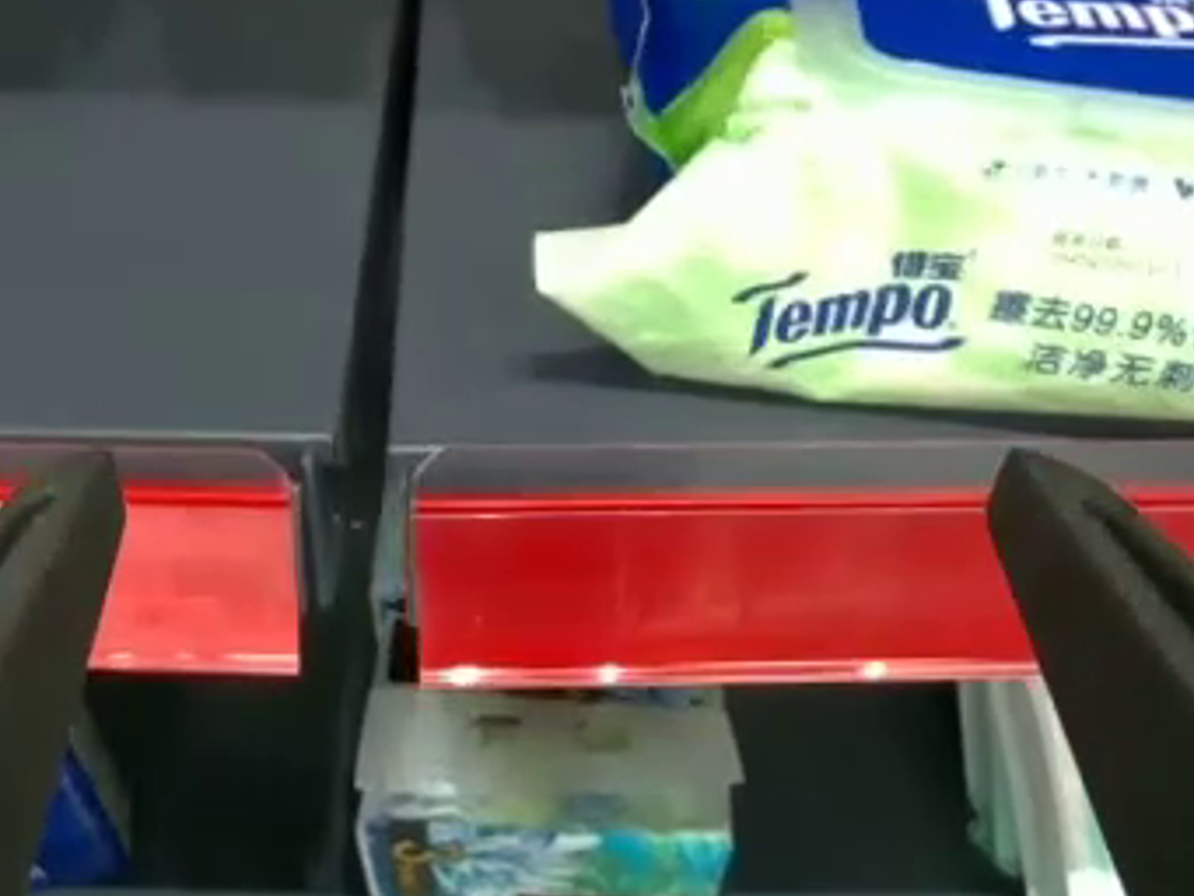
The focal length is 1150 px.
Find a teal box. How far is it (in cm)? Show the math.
Location: (547, 796)
Edges: (362, 854), (730, 854)
Apparent size = 730 − 362 = 368 px
Physical size ≈ 13.4 cm
Distance = focal length × physical size ÷ apparent size = 1150 × 13.4 ÷ 368 = 41.9 cm
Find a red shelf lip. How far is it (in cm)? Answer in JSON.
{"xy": [593, 586], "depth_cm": 22.0}
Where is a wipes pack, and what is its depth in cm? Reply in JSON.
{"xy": [1090, 190], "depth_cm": 18.8}
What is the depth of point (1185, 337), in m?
0.194
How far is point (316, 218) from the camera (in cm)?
26.8
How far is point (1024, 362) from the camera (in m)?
0.205
